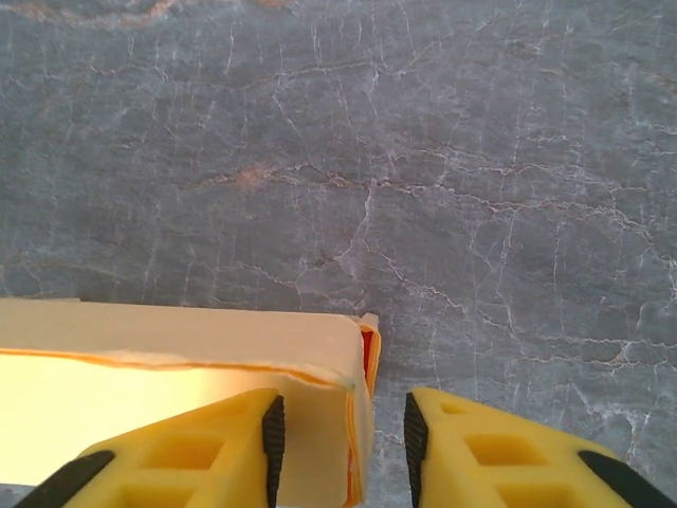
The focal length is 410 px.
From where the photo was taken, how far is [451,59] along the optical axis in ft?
0.697

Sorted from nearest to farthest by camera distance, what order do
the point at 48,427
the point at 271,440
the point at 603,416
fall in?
the point at 271,440 → the point at 48,427 → the point at 603,416

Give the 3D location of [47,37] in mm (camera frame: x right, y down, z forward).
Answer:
(-167, -120, 231)

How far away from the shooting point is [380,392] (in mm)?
194

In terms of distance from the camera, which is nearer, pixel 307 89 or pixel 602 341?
pixel 602 341

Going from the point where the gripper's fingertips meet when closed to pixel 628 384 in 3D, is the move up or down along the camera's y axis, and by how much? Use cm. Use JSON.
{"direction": "down", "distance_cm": 2.6}

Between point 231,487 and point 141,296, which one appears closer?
point 231,487

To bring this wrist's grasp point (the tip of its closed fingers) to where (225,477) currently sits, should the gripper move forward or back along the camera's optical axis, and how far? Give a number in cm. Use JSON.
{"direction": "back", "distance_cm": 3.7}

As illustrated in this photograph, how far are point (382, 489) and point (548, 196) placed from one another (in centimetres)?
15.9

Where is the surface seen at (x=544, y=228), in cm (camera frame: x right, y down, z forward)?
(9.7, -1.1, 19.8)

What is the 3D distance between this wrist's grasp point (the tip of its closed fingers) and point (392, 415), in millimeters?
110

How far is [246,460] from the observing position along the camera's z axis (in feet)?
0.205

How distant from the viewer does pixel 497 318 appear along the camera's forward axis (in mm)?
195

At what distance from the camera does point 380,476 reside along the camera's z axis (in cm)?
18.9

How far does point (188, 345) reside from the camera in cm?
10.2

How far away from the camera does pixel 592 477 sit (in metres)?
0.056

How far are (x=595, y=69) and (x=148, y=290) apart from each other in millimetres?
252

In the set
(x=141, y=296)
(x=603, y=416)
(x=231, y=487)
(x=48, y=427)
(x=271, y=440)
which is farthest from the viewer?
(x=141, y=296)

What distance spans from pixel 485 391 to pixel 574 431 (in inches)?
1.70

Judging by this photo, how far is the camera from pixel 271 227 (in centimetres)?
20.8

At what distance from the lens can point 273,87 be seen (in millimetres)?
218

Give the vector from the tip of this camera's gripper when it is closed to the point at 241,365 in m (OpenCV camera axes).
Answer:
(-0.023, -0.009, 0.000)

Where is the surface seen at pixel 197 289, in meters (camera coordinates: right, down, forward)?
(-0.073, 0.019, 0.207)

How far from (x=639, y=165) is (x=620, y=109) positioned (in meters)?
0.030

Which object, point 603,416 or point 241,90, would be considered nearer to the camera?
point 603,416

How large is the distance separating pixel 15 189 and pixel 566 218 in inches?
11.26

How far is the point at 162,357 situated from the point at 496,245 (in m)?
0.157
